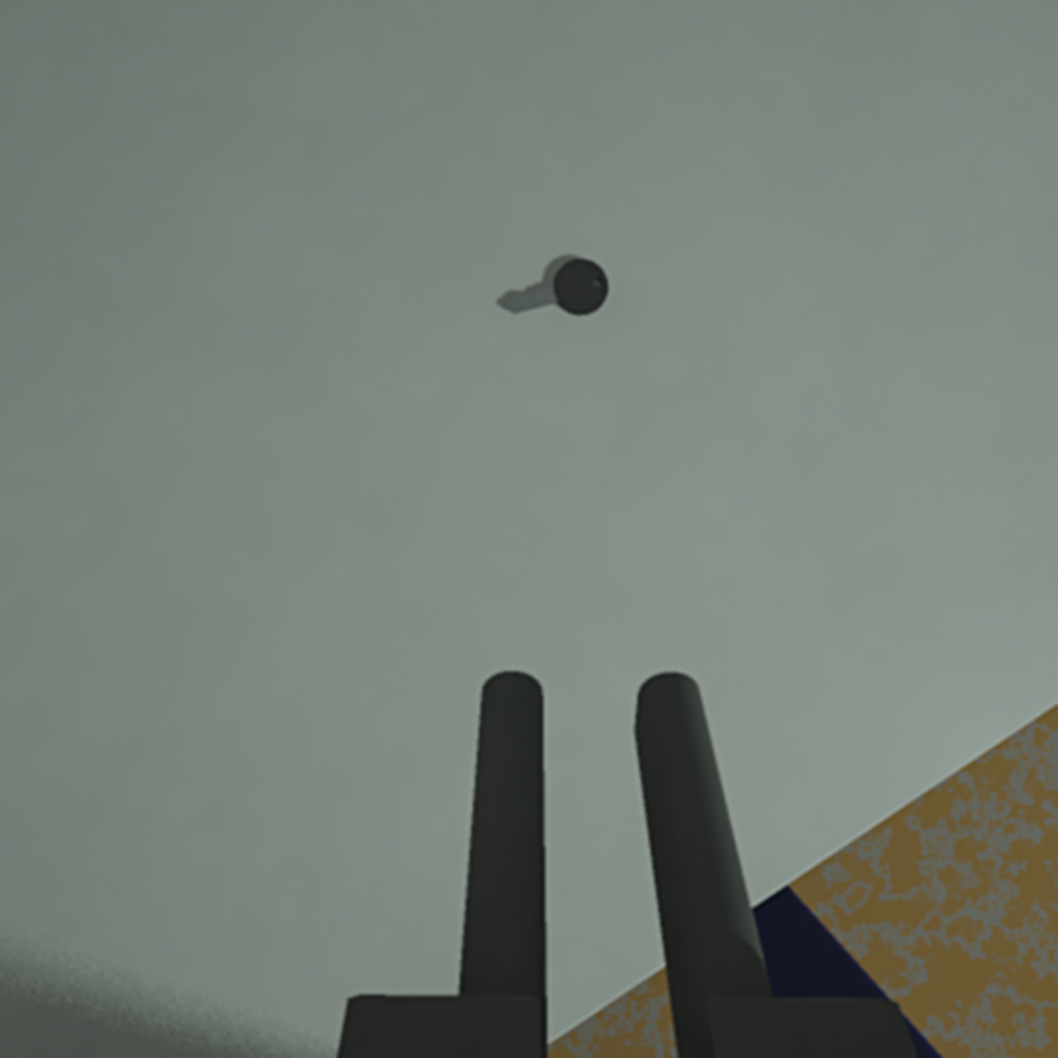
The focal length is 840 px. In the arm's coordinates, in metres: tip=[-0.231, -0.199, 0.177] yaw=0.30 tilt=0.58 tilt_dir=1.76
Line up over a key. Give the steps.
Key: pixel (567, 290)
Going straight down, the gripper lands at: (519, 605)
Error right in the image ≈ 0.019 m
Error up in the image ≈ 0.131 m
Image right, in the arm's axes = (cos(yaw), sin(yaw)) = (cos(0.30), sin(0.30)) = (0.955, 0.296)
Image up, in the arm's axes = (-sin(yaw), cos(yaw)) = (-0.296, 0.955)
Move = error right × image right + error up × image up = 0.019 × (0.955, 0.296) + 0.131 × (-0.296, 0.955) = (-0.021, 0.131) m
New position = tip + move = (-0.231, -0.199) + (-0.021, 0.131) = (-0.252, -0.068) m
Length of the move = √((-0.021)² + 0.131²) = 0.133 m
Lined up to begin with (within 0.02 m)? 0.133 ≥ 0.02, so no
